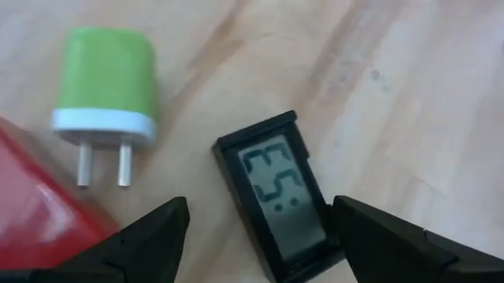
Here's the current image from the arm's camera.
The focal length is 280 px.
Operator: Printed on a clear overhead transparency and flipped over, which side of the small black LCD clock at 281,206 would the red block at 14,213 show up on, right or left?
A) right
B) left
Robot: A)
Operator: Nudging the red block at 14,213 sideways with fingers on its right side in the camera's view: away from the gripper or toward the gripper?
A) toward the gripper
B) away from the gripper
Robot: B)
